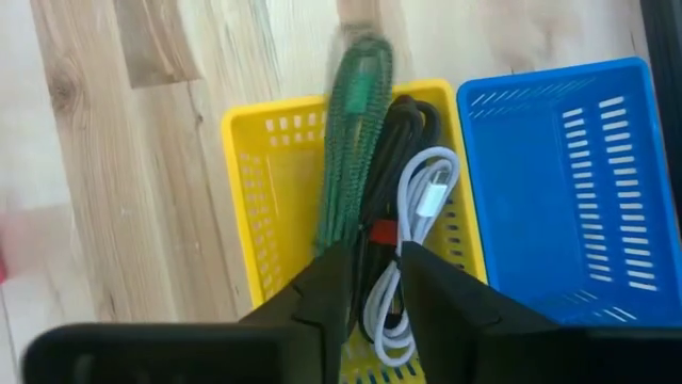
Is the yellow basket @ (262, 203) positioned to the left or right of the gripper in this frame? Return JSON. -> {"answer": "left"}
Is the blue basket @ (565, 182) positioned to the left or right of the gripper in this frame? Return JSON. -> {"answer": "right"}
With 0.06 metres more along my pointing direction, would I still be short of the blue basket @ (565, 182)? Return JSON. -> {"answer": true}
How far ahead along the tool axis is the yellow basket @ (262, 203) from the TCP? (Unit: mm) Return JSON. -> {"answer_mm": 74}
